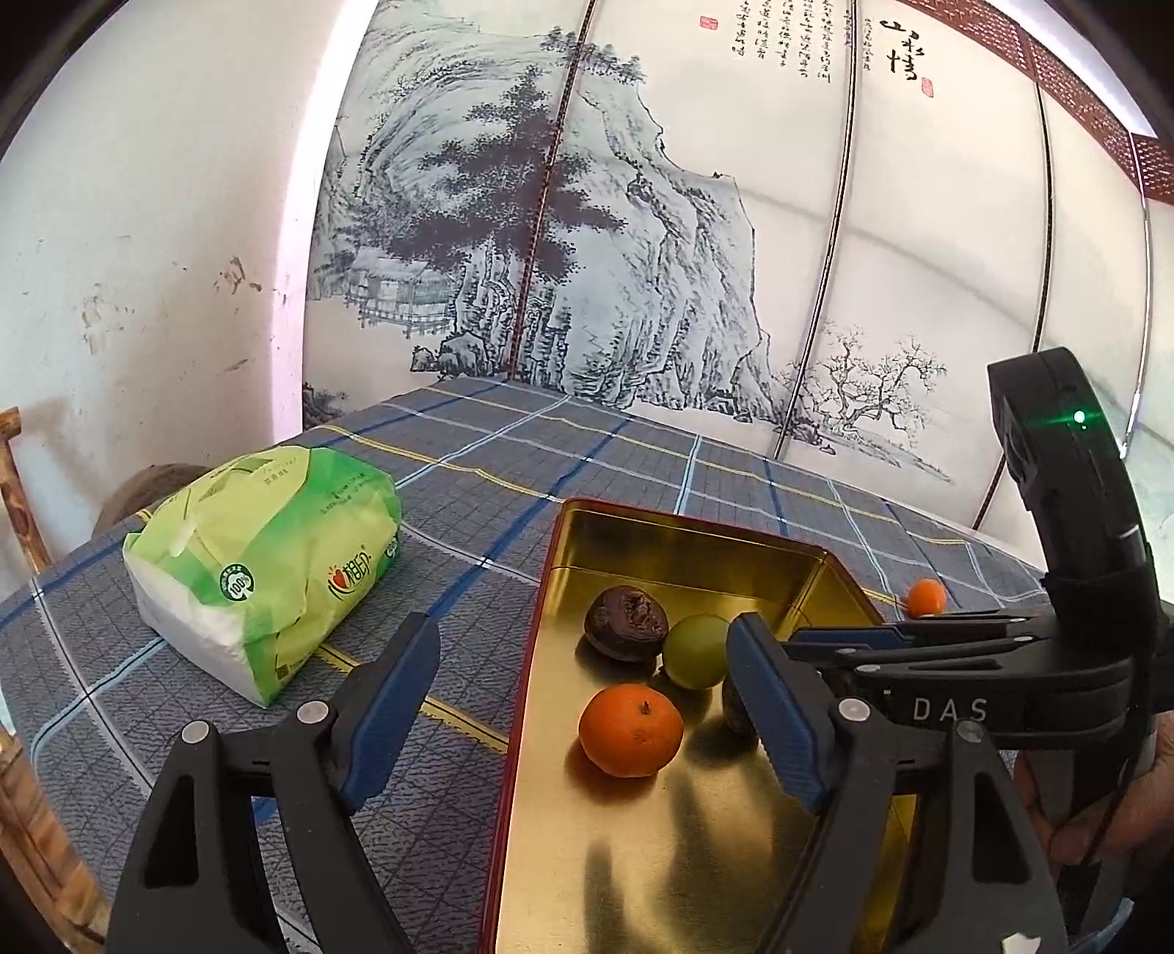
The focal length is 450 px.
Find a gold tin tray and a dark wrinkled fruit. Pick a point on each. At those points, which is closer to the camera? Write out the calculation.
Gold tin tray: at (682, 859), depth ≈ 12.1 cm
Dark wrinkled fruit: at (625, 624), depth ≈ 20.5 cm
Comparison: 12.1 < 20.5
Closer: gold tin tray
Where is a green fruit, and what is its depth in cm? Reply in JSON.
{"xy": [695, 647], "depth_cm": 18.8}
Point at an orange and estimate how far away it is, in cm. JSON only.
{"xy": [629, 730], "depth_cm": 14.2}
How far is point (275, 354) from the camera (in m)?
0.809
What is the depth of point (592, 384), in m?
0.762
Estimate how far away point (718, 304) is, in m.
0.674
